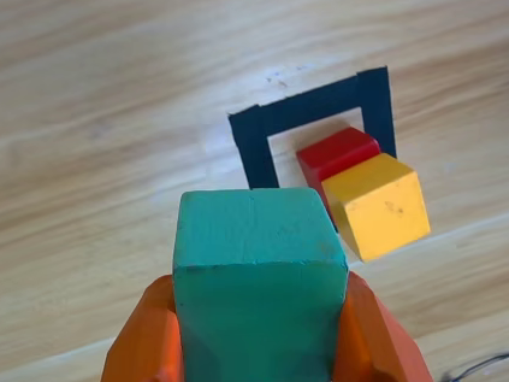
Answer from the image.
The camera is 29.8cm above the table.
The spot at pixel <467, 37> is 0.0cm above the table.
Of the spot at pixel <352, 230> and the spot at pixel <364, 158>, the spot at pixel <352, 230> is higher.
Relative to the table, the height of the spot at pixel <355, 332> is 21.6cm.
